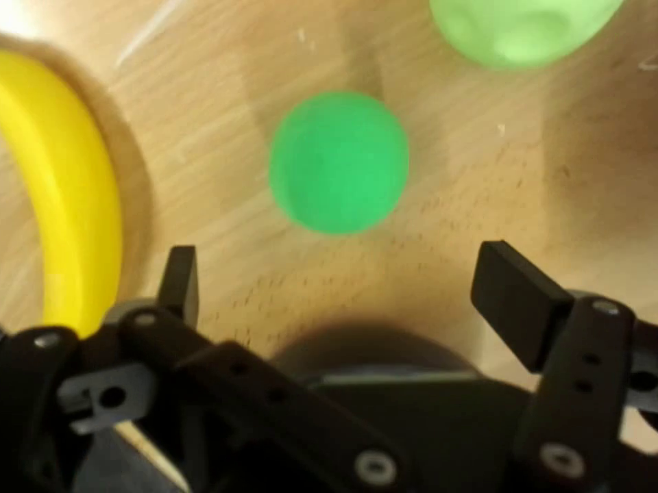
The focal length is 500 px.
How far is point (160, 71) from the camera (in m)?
0.232
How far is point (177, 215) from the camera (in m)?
0.264
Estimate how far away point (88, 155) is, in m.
0.228
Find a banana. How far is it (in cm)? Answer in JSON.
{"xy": [46, 124], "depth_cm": 21.4}
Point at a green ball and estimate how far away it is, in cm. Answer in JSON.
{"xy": [341, 149], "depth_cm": 21.3}
